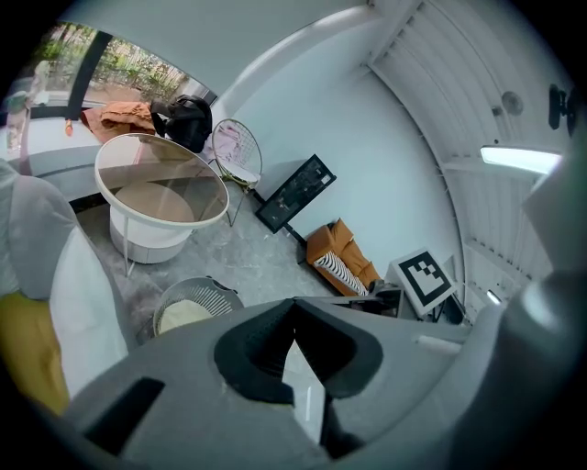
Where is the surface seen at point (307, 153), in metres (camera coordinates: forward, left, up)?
(1.833, -0.199, 1.107)

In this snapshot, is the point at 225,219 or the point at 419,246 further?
the point at 419,246

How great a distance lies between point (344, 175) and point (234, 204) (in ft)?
5.15

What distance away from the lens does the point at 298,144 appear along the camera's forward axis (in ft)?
5.87

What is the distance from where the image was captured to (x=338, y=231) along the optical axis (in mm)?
2009

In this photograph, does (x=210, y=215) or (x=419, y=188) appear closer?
(x=210, y=215)

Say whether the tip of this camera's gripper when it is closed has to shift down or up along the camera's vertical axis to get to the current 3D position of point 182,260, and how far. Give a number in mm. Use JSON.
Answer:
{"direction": "down", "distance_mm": 121}

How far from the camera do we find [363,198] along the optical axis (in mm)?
1993

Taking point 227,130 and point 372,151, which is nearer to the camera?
point 227,130

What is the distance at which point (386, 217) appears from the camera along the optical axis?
2.06 metres

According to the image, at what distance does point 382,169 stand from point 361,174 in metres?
0.35

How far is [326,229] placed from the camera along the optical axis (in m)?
2.01

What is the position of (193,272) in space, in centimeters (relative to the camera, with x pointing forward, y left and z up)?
(70.8, 59.4, -24.5)

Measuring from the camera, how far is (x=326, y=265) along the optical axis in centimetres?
167.6

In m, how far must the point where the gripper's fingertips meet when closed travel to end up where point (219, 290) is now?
0.57

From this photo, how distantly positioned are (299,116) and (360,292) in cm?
264.3

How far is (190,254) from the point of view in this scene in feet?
2.48

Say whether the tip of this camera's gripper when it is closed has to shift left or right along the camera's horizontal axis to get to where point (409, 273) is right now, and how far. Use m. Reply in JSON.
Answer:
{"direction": "right", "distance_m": 0.117}

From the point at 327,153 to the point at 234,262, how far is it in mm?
1838

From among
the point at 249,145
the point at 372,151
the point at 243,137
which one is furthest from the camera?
the point at 372,151

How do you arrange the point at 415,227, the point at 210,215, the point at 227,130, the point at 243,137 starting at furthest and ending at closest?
the point at 415,227 > the point at 243,137 > the point at 227,130 > the point at 210,215

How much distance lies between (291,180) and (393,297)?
164.4cm

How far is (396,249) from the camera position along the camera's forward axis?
7.334ft

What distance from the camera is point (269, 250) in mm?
1497

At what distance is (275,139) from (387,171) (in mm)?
1749

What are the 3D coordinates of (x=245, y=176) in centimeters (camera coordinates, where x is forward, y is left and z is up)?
(100.2, 37.4, 42.1)

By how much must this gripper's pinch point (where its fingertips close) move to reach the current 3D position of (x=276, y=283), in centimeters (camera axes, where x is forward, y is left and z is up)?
(112.4, 16.7, -42.9)
